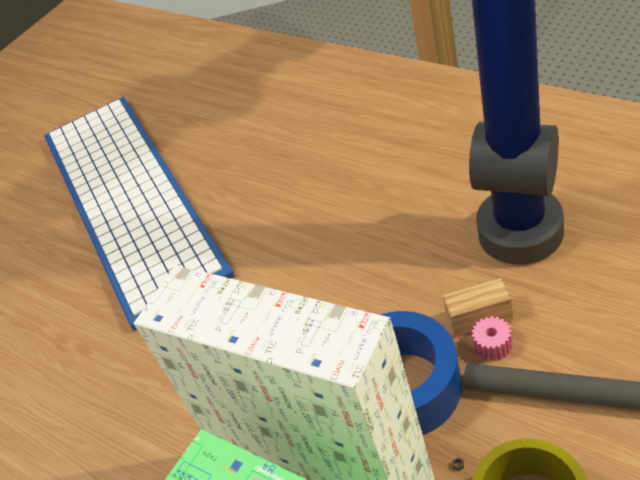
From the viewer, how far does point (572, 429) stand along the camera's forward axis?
29.89 inches

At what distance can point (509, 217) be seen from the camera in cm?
87.3

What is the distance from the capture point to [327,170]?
3.512ft

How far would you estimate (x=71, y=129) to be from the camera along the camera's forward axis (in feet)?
4.05

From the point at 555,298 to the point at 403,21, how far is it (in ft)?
7.36

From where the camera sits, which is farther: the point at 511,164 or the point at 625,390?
the point at 511,164

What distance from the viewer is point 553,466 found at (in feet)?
2.34

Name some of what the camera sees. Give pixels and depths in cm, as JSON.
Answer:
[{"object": "gear", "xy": [492, 338], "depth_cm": 81.7}]

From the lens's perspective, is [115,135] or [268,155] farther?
[115,135]

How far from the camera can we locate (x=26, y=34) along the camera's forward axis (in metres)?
1.50

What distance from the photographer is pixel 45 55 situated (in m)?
1.43

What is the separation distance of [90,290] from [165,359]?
0.42 metres

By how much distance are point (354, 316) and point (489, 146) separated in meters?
0.33

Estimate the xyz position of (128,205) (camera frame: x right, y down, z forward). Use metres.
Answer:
(-0.245, -0.044, 1.086)

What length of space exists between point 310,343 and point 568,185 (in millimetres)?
511

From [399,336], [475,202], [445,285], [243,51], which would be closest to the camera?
[399,336]

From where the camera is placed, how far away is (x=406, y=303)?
898mm

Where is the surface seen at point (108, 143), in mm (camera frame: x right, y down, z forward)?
(-296, -135, 1188)
